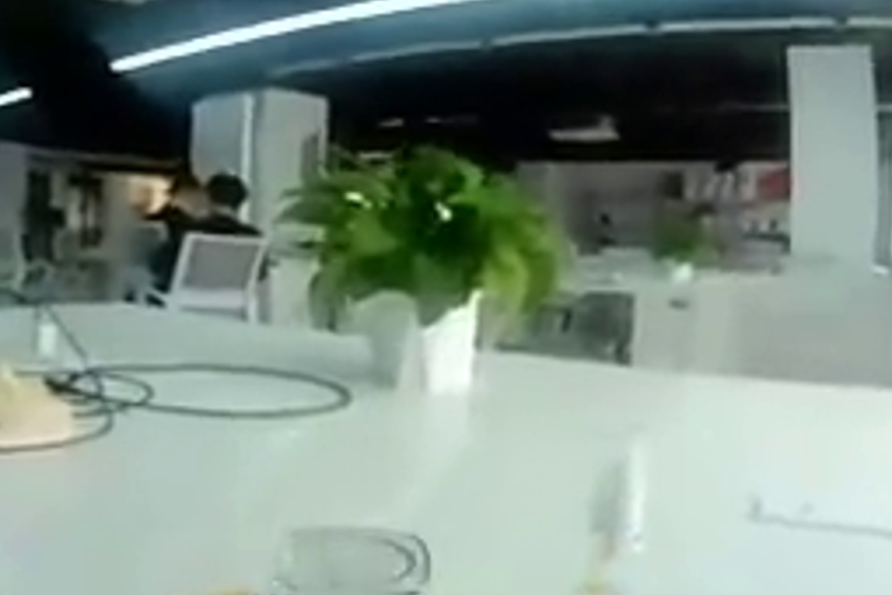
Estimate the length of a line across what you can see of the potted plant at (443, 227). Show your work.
Physical size ≈ 25.9 cm
Edge pixels: (351, 320), (495, 176)
Apparent size = sqrt((495 - 351)^2 + (320 - 176)^2) = 204 px
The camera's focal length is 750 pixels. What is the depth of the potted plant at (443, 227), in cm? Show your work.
Depth = focal length * physical size / apparent size = 750 * 25.9 / 204 = 95.2 cm
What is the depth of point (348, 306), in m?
0.946
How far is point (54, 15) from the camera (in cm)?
435.1
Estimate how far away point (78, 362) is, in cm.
101.9
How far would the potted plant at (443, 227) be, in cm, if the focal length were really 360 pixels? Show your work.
Depth = focal length * physical size / apparent size = 360 * 25.9 / 204 = 45.7 cm
